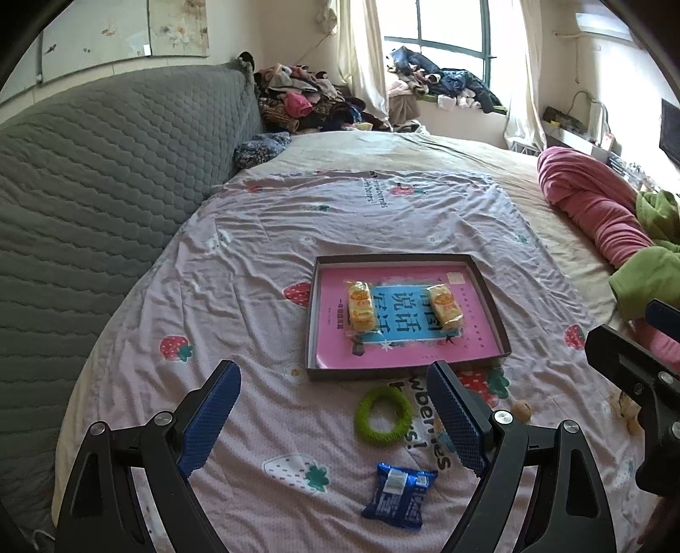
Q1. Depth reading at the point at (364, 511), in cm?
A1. 21.2 cm

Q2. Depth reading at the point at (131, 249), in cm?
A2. 51.9 cm

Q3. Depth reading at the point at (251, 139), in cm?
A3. 118.3 cm

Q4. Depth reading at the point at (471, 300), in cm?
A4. 42.1 cm

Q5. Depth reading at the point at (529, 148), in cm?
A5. 176.1 cm

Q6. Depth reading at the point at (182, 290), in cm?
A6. 47.2 cm

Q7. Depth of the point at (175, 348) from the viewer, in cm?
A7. 37.3 cm

